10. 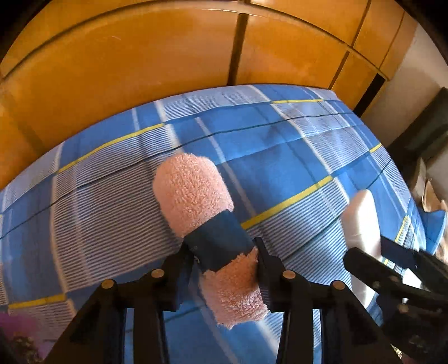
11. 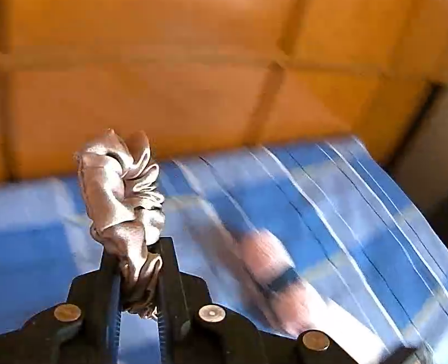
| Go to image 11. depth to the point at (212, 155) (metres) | 0.53 |
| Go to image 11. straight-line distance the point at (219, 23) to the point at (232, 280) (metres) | 0.30 |
